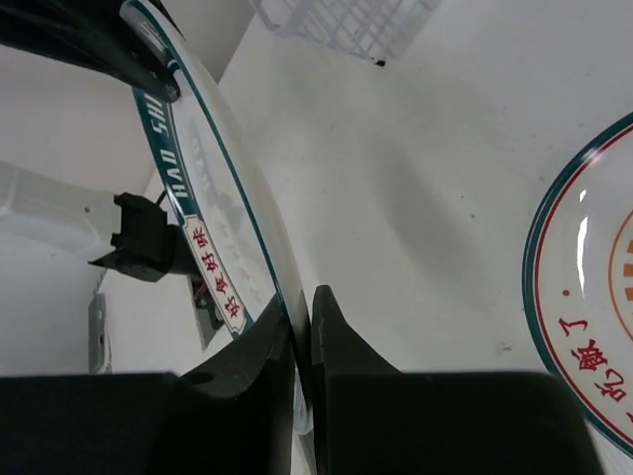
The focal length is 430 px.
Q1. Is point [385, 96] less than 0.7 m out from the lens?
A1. yes

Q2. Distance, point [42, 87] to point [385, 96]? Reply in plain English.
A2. That's roughly 0.543 m.

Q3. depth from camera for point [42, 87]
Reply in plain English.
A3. Looks like 0.630 m.

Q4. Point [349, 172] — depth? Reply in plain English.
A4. Maybe 0.386 m.

